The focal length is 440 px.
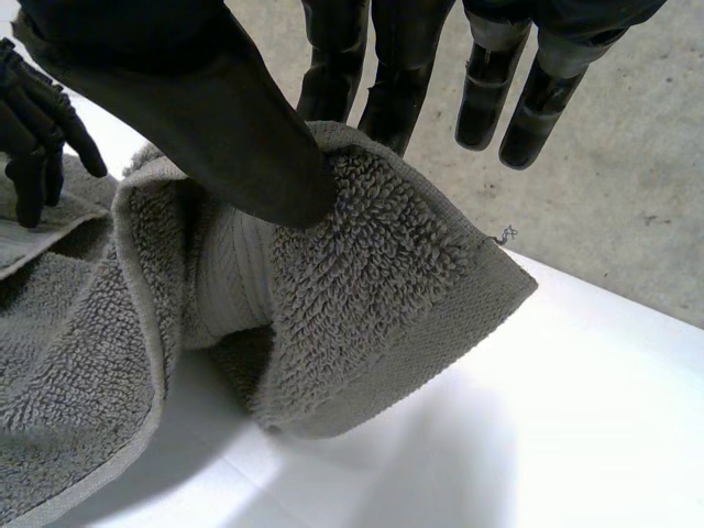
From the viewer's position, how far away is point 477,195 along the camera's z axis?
2.123 ft

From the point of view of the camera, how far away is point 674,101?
50.8cm

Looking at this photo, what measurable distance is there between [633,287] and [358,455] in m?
0.485

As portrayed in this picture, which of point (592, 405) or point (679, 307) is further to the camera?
point (679, 307)

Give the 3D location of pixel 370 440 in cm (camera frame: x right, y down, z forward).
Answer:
(1.5, 12.0, 28.7)

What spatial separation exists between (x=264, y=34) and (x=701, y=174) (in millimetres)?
693

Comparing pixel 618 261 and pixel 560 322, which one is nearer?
pixel 560 322

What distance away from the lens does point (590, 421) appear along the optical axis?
0.347 metres

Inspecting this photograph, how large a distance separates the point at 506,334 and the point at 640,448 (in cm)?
13.8

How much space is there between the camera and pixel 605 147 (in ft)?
1.814

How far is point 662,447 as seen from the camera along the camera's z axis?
33.7 cm

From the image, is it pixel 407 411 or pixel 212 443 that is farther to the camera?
pixel 407 411

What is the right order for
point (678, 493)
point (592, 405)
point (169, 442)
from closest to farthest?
point (169, 442) < point (678, 493) < point (592, 405)

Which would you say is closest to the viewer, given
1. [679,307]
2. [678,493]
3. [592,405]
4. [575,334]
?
[678,493]

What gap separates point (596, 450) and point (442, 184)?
0.436 m

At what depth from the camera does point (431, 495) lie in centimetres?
26.4

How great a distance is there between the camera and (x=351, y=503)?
247 millimetres

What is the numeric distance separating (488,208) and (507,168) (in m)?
0.062

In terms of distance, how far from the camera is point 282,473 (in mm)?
250

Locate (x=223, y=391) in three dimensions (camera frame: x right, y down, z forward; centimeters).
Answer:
(-8.1, 8.5, 28.2)

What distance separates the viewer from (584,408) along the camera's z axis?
359 millimetres

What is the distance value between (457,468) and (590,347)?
0.789 feet

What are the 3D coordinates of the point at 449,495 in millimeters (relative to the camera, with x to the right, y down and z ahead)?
(63, 146, 267)
